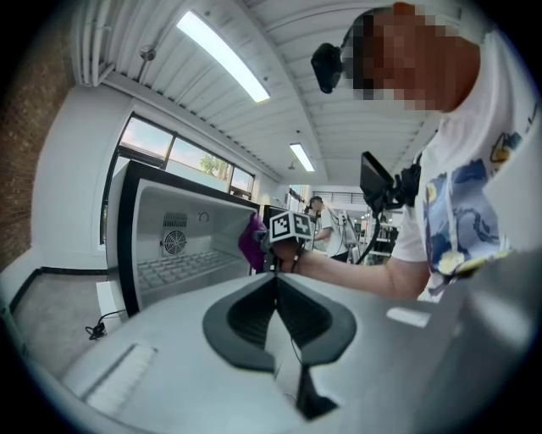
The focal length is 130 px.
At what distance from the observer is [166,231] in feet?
1.068

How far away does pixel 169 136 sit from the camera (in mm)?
1805

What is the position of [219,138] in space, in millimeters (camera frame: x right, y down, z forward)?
(-1110, -1558, 2378)

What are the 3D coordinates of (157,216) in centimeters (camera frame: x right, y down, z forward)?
(-33.6, 1.4, 30.1)

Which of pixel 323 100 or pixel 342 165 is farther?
pixel 342 165

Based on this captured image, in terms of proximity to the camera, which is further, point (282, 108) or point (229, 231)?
point (282, 108)

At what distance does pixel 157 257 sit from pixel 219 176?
10.152 ft

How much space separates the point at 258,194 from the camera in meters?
3.819

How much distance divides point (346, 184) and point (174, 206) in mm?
4099

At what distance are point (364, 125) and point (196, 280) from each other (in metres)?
2.645

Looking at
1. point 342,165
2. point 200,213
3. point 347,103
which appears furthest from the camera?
point 342,165

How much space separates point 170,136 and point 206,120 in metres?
0.748

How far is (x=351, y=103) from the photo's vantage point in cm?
121.6

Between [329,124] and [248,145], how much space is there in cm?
183.9

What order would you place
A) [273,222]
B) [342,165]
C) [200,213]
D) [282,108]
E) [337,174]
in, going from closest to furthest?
[273,222] → [200,213] → [282,108] → [342,165] → [337,174]

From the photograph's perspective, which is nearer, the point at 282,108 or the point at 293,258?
the point at 293,258

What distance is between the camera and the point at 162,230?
12.36 inches

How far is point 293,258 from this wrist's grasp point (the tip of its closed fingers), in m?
0.168

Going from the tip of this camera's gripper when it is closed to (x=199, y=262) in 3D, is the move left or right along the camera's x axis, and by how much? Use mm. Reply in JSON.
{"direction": "left", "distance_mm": 226}

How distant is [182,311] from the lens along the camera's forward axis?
48mm

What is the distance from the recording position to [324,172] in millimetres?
3421

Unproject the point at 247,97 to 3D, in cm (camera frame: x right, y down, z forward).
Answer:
(-34.5, -162.1, 143.5)

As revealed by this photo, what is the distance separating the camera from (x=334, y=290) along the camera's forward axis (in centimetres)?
7.3

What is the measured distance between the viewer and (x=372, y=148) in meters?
1.981

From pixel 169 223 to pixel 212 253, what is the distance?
0.188 m

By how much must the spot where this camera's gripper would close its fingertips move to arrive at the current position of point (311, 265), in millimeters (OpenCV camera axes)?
(71, 56, 130)

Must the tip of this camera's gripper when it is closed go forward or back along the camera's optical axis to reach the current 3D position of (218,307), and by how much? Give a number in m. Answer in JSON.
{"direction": "back", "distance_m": 0.053}
